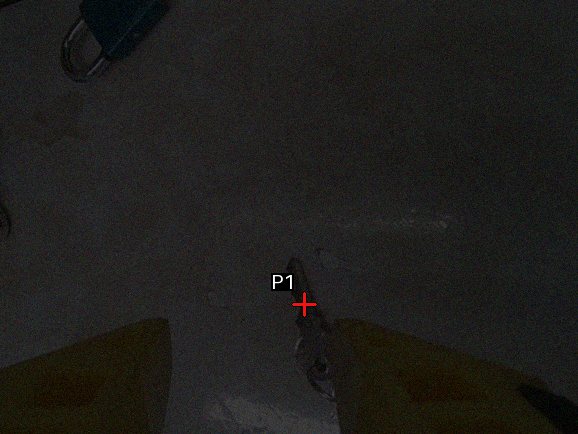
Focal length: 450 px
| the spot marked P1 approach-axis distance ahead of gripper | 2.3 inches |
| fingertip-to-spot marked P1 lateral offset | 0.8 inches to the right |
